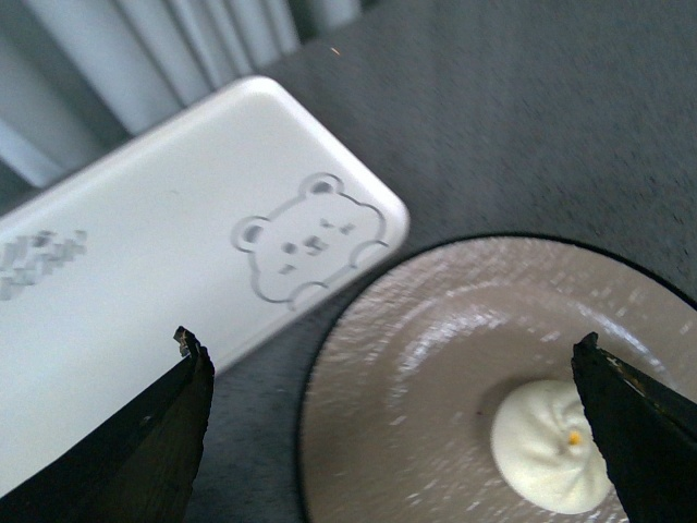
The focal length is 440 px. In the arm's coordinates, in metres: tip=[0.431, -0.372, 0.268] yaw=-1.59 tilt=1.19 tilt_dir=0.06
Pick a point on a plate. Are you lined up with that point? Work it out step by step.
Plate: pixel (482, 316)
Where the gripper would land if lowered vertically: (415, 483)
Offset right in the picture: about 0.047 m
Offset up in the picture: about 0.085 m
Picture right, in the arm's axes = (cos(yaw), sin(yaw)) = (cos(-1.59), sin(-1.59)) = (-0.019, -1.000)
Picture up, in the arm's axes = (-sin(yaw), cos(yaw)) = (1.000, -0.019)
Move = offset right * picture right + offset up * picture up = 0.047 * (-0.019, -1.000) + 0.085 * (1.000, -0.019) = (0.084, -0.049) m
New position = tip + move = (0.431, -0.372) + (0.084, -0.049) = (0.515, -0.421) m
Length of the move = sqrt(0.084^2 + (-0.049)^2) = 0.097 m
Lined up (within 0.02 m)? 0.097 >= 0.02, so no
